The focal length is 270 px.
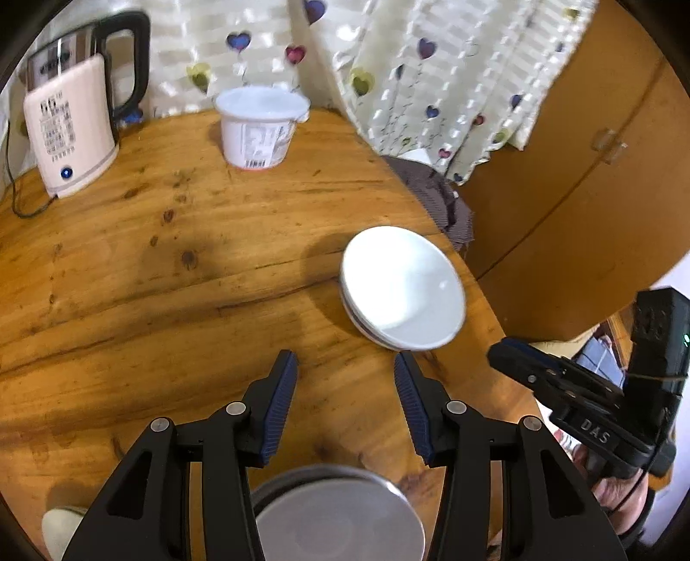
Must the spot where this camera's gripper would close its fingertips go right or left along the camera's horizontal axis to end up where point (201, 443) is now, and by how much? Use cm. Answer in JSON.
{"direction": "left", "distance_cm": 4.3}

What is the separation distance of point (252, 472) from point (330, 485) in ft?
0.240

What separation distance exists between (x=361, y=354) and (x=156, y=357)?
0.177 m

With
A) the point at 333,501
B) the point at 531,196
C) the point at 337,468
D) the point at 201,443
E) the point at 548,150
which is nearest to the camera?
the point at 201,443

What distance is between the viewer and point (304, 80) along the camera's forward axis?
0.438m

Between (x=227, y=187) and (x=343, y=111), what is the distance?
331mm

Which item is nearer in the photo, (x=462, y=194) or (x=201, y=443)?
(x=201, y=443)

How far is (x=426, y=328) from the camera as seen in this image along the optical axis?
0.690ft

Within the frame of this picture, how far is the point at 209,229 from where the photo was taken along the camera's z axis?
0.244 meters

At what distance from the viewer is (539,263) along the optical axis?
2.383 ft

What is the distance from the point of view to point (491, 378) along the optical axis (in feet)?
0.850

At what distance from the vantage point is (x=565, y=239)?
0.618m

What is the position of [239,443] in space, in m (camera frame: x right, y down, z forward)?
(-0.031, 0.046, 0.065)

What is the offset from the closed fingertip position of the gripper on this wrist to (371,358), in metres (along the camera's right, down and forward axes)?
(0.026, 0.027, 0.099)

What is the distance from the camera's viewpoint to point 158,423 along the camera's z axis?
0.210 ft

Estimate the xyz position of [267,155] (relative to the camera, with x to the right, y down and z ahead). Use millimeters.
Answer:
(-94, -167, 290)

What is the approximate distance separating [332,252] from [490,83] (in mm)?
735

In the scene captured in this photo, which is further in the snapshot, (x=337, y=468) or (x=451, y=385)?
(x=451, y=385)

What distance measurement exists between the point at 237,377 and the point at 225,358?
0.060 ft

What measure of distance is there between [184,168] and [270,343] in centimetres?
26.1

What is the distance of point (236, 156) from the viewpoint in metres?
0.283

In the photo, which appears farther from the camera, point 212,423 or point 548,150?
point 548,150

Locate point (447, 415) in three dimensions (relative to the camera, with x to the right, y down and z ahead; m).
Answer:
(0.032, 0.039, 0.070)

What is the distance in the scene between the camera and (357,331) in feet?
0.785

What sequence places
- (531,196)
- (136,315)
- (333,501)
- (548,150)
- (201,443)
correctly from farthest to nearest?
(531,196) → (548,150) → (136,315) → (333,501) → (201,443)

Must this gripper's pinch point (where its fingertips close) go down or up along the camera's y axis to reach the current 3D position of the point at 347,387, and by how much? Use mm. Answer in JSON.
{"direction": "down", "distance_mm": 47}

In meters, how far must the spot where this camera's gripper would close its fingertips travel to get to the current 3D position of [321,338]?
0.098
